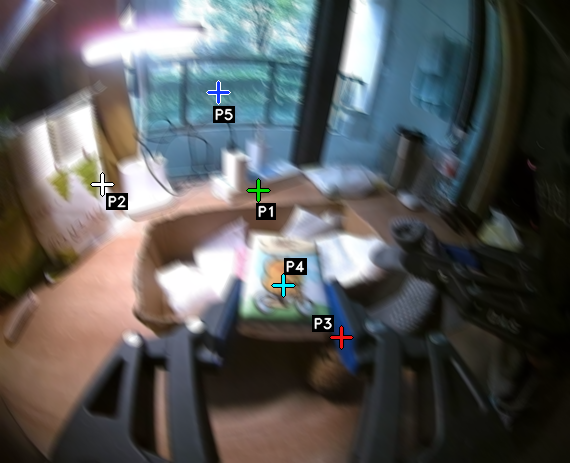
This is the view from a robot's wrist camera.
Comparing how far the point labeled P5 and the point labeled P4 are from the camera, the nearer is the point labeled P4.
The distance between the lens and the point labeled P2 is 0.23 metres.
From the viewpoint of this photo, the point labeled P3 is 0.08 metres away.
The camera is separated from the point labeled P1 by 0.41 metres.
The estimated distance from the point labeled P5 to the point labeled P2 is 0.37 metres.
